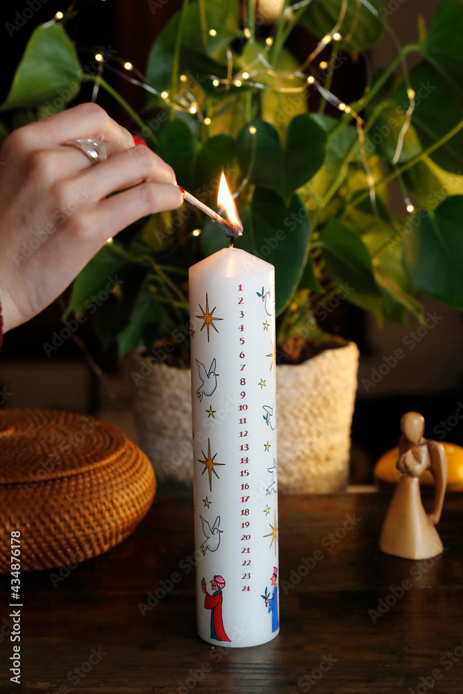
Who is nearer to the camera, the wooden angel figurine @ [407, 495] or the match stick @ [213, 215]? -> the match stick
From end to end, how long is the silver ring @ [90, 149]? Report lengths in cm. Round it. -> about 2 centimeters
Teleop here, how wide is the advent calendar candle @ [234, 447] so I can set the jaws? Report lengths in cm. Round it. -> about 5 centimeters
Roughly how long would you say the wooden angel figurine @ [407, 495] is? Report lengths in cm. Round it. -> about 10 centimeters
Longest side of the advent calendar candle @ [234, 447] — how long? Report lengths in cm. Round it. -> about 22 centimeters
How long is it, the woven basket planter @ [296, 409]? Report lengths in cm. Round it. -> about 19 centimeters
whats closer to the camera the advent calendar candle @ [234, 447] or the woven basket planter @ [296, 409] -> the advent calendar candle
